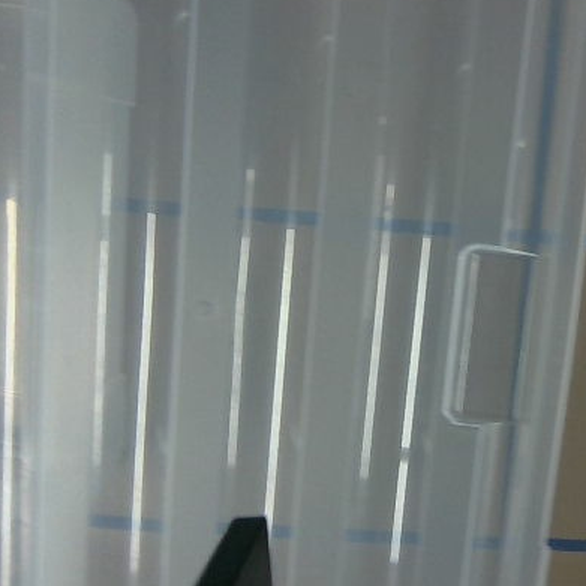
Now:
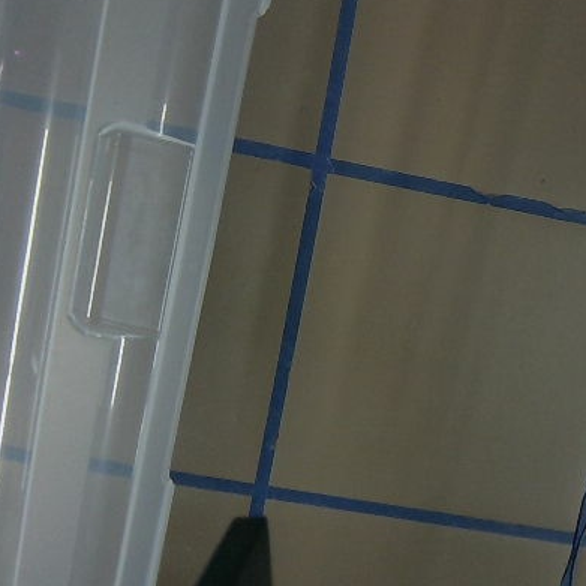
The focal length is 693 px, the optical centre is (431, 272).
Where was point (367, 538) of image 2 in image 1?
out of view
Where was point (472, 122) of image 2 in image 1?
out of view
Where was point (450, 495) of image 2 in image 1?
out of view
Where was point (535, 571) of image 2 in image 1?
out of view
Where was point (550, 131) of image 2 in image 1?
out of view
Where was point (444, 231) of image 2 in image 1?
out of view
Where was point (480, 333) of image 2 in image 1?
out of view
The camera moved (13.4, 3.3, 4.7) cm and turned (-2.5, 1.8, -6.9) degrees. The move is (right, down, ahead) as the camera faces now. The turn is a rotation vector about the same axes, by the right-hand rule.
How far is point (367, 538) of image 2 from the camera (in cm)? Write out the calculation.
In image 1: out of view, so can't triangulate
Depth ≈ 50.8 cm
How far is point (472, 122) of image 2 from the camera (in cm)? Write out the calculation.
In image 1: out of view, so can't triangulate
Depth ≈ 46.1 cm
